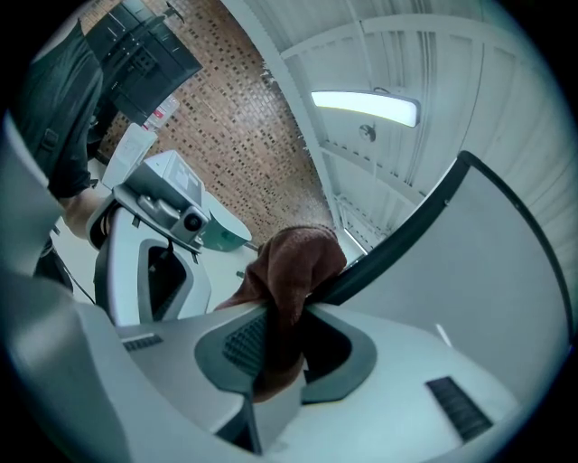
In the real scene, pixel 286,127 and pixel 191,138 are separated by 1.42m, point to point.
In the real scene, pixel 264,172 and pixel 403,176 are separated by 2.13m, point to point.
In the real scene, pixel 354,247 and pixel 390,222 are separated by 2.58m, point to point.
In camera coordinates, pixel 284,212 has a depth of 3.26m.
The distance from the camera to pixel 390,222 comes out to 2.29m.
Pixel 286,127 appears at a camera distance of 1.90m.
The camera sees pixel 354,247 at a depth of 4.69m.
